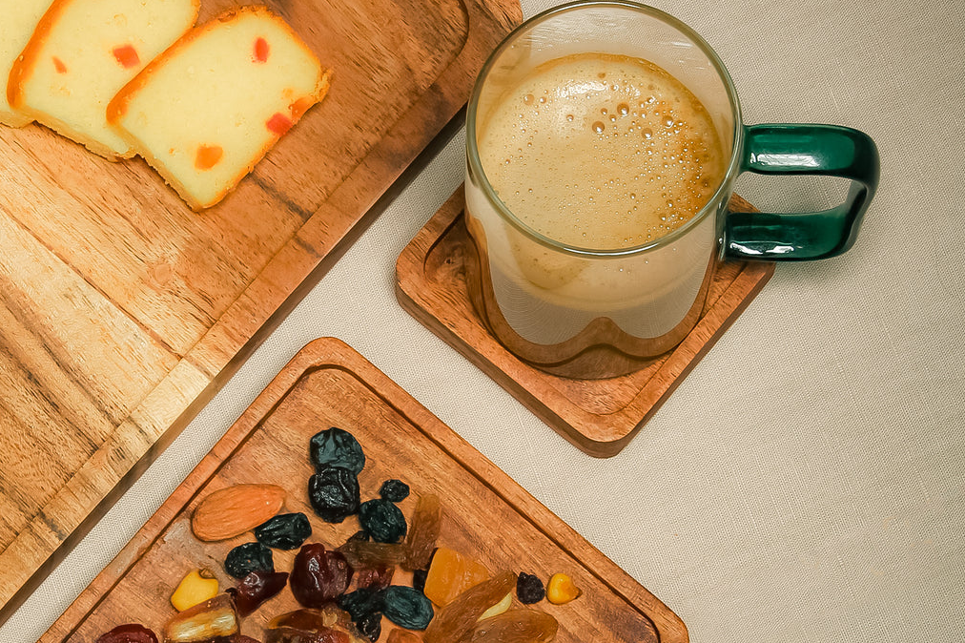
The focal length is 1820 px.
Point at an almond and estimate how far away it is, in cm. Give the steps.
Position in the image: (236, 509)
Endpoints: (194, 526), (285, 491)
Span in pixels = √((285 - 194)² + (526 - 491)²) = 97 px
True span ≈ 2.9 cm
Distance from the camera = focal length × true span / span in pixels = 1820 × 2.9 / 97 = 54.4 cm
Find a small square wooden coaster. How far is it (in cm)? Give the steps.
Position in the image: (551, 393)
Endpoints: (398, 296), (689, 368)
Span in pixels = √((689 - 398)² + (368 - 296)²) = 300 px
True span ≈ 9.3 cm
Distance from the camera = focal length × true span / span in pixels = 1820 × 9.3 / 300 = 56.4 cm
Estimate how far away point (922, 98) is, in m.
0.605
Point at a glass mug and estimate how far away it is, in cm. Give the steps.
Position in the image: (625, 187)
Endpoints: (469, 232), (865, 134)
Span in pixels = √((865 - 469)² + (232 - 134)²) = 408 px
True span ≈ 11.6 cm
Distance from the camera = focal length × true span / span in pixels = 1820 × 11.6 / 408 = 51.7 cm
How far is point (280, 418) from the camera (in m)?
0.559
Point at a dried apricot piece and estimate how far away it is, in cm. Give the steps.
Position in the image: (453, 576)
Endpoints: (423, 588), (482, 563)
Span in pixels = √((482 - 423)² + (588 - 563)²) = 64 px
True span ≈ 1.9 cm
Distance from the camera = focal length × true span / span in pixels = 1820 × 1.9 / 64 = 54.0 cm
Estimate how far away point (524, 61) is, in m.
0.520
